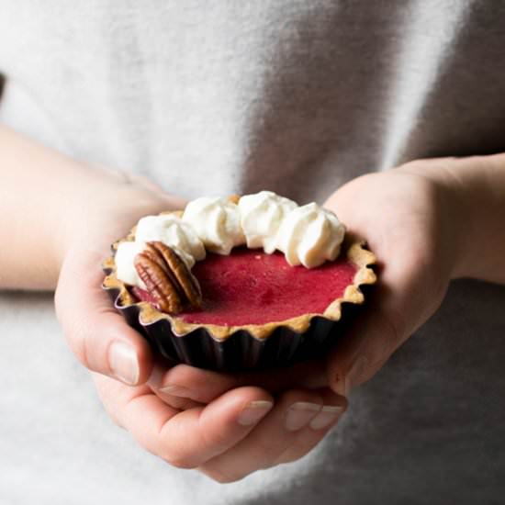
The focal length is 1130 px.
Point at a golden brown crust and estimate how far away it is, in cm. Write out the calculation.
Pixel: (255, 330)
Opposite edges: (121, 306), (375, 282)
Size in the image = sqrt((375 - 121)^2 + (306 - 282)^2) = 255 px
True size ≈ 9.4 cm
Depth = focal length * true size / size in the image = 1130 * 9.4 / 255 = 41.7 cm
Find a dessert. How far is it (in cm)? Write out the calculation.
Pixel: (238, 281)
Opposite edges: (104, 285), (374, 275)
Size in the image = sqrt((374 - 104)^2 + (285 - 275)^2) = 270 px
True size ≈ 10.2 cm
Depth = focal length * true size / size in the image = 1130 * 10.2 / 270 = 42.7 cm
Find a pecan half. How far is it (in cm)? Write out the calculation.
Pixel: (168, 278)
Opposite edges: (145, 249), (191, 308)
Size in the image = sqrt((191 - 145)^2 + (308 - 249)^2) = 75 px
True size ≈ 2.7 cm
Depth = focal length * true size / size in the image = 1130 * 2.7 / 75 = 40.7 cm
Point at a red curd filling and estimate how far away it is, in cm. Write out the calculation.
Pixel: (263, 288)
Opposite edges: (140, 297), (351, 281)
Size in the image = sqrt((351 - 140)^2 + (297 - 281)^2) = 212 px
True size ≈ 8.1 cm
Depth = focal length * true size / size in the image = 1130 * 8.1 / 212 = 43.2 cm
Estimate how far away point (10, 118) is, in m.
0.59
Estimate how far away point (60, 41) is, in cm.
54.5
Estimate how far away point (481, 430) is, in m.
0.53
